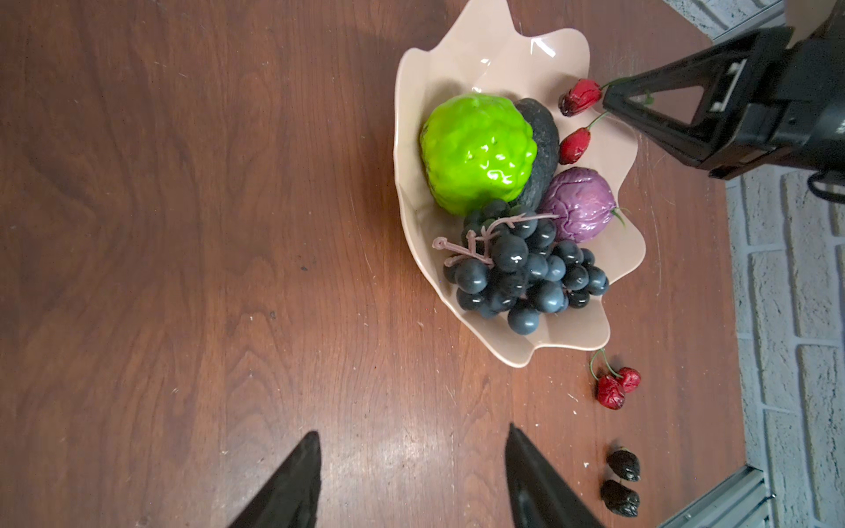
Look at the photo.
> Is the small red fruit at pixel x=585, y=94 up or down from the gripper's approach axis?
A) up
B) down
A
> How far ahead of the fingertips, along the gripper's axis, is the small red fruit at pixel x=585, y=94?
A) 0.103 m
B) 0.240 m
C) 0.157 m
B
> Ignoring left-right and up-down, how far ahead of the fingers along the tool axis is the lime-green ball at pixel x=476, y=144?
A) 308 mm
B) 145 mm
B
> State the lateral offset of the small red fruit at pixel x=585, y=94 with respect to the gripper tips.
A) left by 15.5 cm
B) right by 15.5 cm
B
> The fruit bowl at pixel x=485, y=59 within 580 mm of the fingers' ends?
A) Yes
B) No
A
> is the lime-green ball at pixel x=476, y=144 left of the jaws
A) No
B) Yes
A
